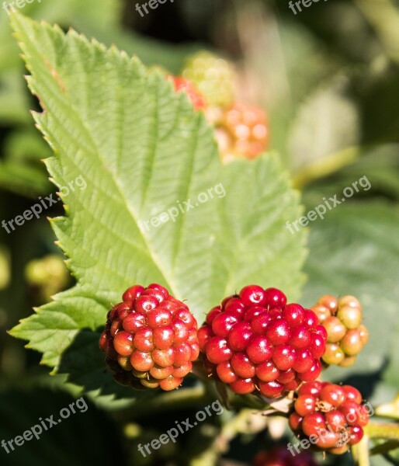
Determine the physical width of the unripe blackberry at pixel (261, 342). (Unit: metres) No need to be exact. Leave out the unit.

0.02

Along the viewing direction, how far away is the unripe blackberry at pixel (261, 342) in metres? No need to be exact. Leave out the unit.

0.14

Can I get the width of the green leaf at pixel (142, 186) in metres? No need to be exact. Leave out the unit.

0.05

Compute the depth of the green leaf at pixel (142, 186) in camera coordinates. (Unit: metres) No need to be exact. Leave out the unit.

0.17

